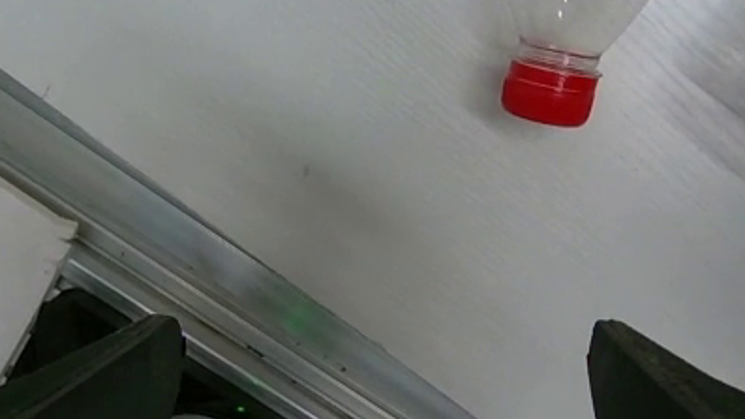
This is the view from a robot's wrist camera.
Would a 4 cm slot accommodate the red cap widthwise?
yes
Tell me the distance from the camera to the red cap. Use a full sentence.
The red cap sits 24 cm from the camera.
